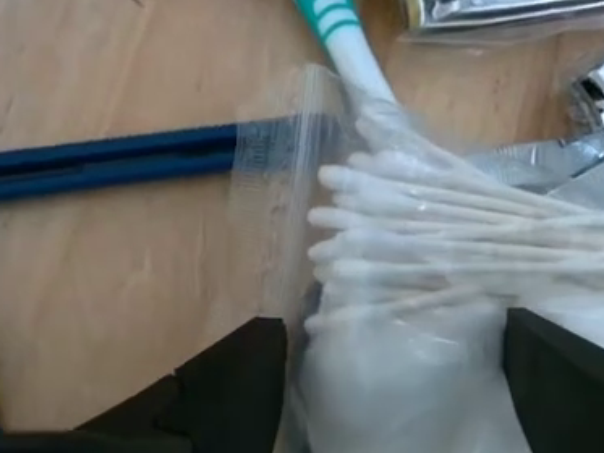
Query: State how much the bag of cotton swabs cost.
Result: The photo can't show what the bag of swabs cost, so I can't tell.
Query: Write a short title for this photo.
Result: Gripper over bagged cotton swabs
Query: is the point at (67, 167) closer than 5.1 centimeters to the camera
Reply YES or NO.
Result: NO
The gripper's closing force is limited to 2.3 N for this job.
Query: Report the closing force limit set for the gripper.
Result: The closing force limit is 2.3 N.
Query: How far back from the lens is point (235, 285), in centimetres? Reply in plain English.
Result: The estimated depth of point (235, 285) from the camera is 12.3 centimeters.
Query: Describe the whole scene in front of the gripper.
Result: A clear plastic bag of white cotton swabs lies on a light wooden surface, with the dark gripper fingers on either side of it. A long dark blue item and a white and teal stick-like item extend out from near the bag. Some shiny, silvery items in clear wrapping are at the upper right.
